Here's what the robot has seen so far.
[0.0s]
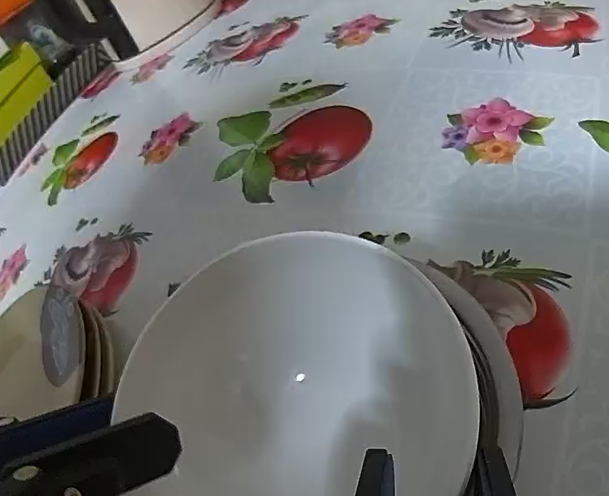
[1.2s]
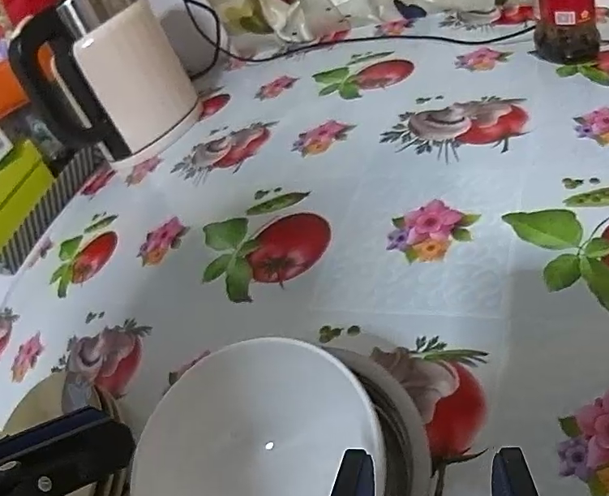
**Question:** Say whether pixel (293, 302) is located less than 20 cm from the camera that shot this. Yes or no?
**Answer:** No

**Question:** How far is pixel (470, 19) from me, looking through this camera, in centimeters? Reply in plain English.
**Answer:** Approximately 53.6 cm.

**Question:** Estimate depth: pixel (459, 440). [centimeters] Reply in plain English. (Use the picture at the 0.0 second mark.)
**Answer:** About 10.4 cm from the camera.

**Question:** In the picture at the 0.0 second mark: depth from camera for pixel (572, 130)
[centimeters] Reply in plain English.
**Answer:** Its depth is about 23.1 cm.

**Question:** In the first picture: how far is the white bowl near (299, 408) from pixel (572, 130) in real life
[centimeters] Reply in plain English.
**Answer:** The distance is about 19.5 cm.

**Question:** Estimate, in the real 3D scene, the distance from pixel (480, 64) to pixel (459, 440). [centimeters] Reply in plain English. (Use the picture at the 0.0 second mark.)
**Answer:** I'd say 26.0 cm.

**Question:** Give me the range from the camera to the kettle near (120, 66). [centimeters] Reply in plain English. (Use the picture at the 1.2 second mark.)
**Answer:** Close to 52.5 cm.

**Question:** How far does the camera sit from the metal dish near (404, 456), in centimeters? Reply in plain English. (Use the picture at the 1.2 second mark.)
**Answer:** The metal dish near (404, 456) sits about 18.1 cm away.

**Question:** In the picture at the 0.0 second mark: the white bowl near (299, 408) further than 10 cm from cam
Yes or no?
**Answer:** Yes

